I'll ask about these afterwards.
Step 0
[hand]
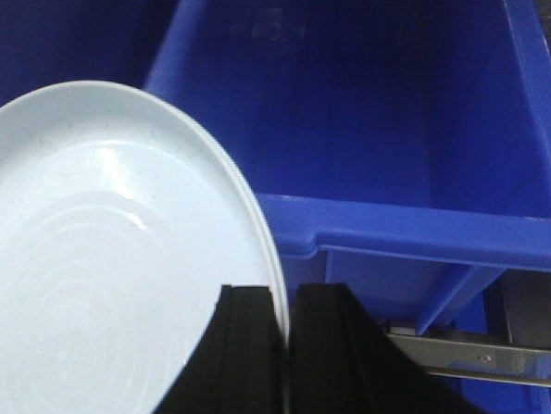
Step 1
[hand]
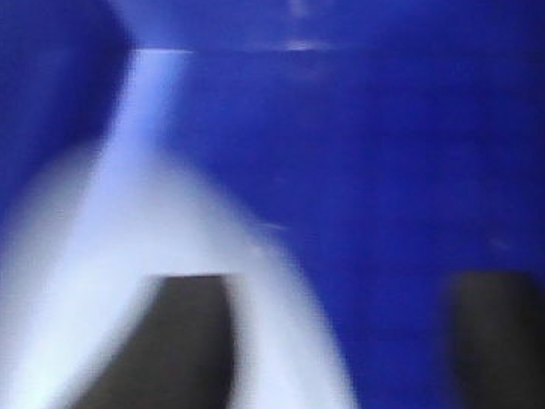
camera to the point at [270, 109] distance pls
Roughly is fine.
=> about 459 millimeters
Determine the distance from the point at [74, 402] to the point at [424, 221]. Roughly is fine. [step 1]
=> about 334 millimeters
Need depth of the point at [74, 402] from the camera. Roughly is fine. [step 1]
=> about 86 millimeters
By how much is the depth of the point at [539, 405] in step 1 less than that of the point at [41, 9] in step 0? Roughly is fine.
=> 261 millimeters
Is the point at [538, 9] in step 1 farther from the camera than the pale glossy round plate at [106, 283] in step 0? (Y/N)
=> Y
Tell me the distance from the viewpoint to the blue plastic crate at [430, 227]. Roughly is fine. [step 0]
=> about 194 millimeters
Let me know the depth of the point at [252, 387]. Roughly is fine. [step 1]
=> about 340 millimeters
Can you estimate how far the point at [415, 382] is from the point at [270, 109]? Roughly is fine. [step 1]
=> about 187 millimeters
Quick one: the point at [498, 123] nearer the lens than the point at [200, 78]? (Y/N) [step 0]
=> Y
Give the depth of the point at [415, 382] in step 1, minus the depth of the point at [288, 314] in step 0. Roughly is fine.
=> 247 millimeters
